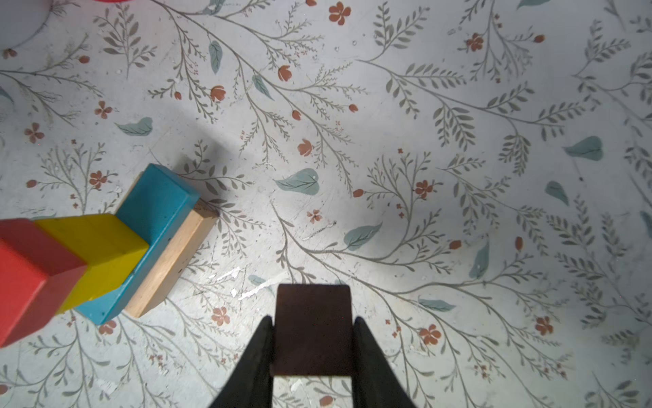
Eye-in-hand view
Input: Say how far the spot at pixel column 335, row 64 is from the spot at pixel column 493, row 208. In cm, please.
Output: That's roughly 16.2 cm.
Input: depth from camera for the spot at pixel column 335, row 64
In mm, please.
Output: Estimated at 177 mm.
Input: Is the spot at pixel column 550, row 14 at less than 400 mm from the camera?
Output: Yes
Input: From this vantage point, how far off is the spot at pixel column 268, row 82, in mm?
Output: Close to 176 mm.
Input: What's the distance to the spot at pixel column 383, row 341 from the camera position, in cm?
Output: I'd estimate 17.8 cm.
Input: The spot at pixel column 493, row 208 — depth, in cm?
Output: Depth: 17.9 cm.
